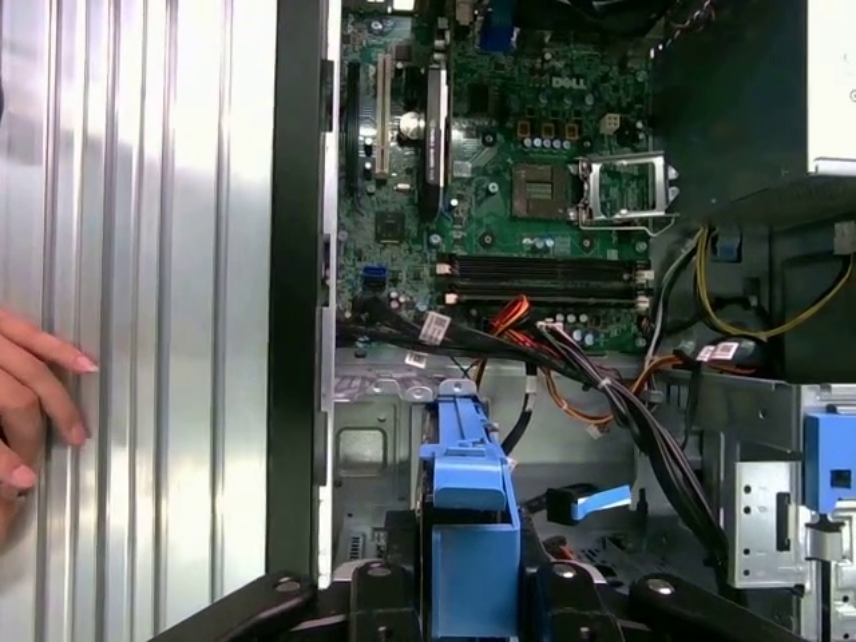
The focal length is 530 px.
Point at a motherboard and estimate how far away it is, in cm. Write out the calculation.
Location: (464, 213)
Opposite edges: (489, 316), (503, 38)
Apparent span = sqrt((503 - 489)^2 + (316 - 38)^2) = 278 px
True span: about 20.3 cm
Depth = focal length * true span / apparent span = 530 * 20.3 / 278 = 38.7 cm
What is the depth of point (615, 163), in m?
0.387
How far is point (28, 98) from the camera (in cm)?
37.4
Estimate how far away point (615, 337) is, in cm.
39.6
